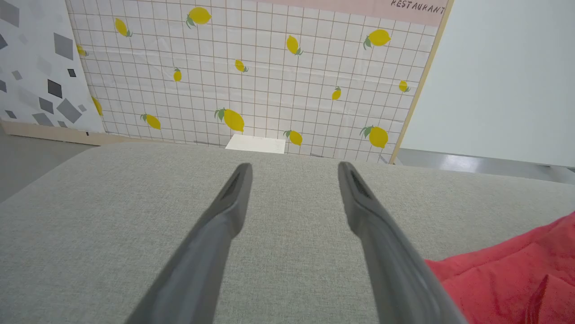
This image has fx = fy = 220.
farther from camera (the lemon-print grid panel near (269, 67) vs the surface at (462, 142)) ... the surface at (462, 142)
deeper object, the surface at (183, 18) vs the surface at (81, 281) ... the surface at (183, 18)
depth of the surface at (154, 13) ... 71.8 centimetres
